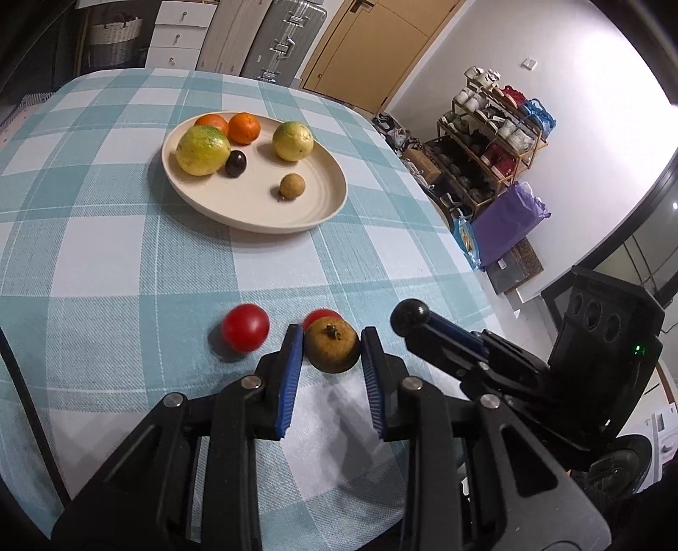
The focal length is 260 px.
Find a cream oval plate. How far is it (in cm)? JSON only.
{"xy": [245, 201], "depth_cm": 24.0}
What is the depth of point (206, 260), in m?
0.190
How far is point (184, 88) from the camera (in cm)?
31.8
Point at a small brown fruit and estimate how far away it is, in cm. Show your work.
Location: (330, 341)
Edges: (332, 317), (332, 373)
Apparent size = 373 − 317 = 56 px
True size ≈ 2.8 cm
Depth = focal length × true size / apparent size = 260 × 2.8 / 56 = 13.0 cm
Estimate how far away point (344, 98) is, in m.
2.225
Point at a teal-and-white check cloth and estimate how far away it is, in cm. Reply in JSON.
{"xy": [118, 282], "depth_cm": 14.2}
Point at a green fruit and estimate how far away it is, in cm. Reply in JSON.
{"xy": [203, 150], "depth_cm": 19.9}
